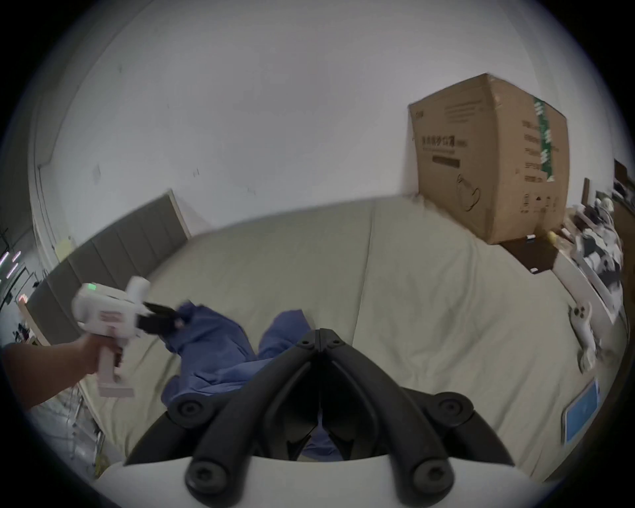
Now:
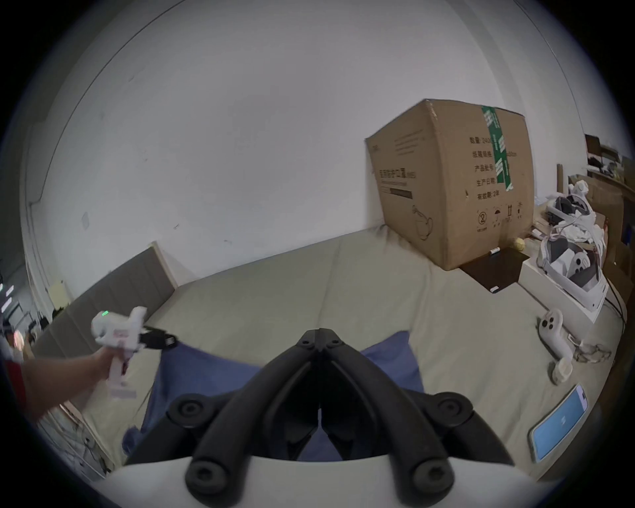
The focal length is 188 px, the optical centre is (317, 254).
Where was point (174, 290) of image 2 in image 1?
[186, 240]
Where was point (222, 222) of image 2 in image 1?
[247, 170]
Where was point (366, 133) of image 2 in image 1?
[410, 100]
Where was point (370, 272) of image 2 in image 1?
[412, 233]
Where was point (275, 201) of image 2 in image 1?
[308, 153]
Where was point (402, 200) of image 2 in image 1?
[446, 169]
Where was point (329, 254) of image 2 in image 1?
[364, 213]
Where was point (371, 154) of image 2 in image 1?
[413, 120]
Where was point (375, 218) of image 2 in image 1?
[410, 185]
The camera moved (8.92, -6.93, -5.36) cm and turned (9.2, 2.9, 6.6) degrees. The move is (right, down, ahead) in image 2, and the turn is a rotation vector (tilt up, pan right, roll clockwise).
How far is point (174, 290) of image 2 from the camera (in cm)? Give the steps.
In image 1: (186, 240)
Lens distortion: too large to triangulate
Depth by eye ≈ 110.8 cm
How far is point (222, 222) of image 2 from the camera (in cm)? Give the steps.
In image 1: (247, 170)
Lens distortion: too large to triangulate
Depth by eye ≈ 102.3 cm
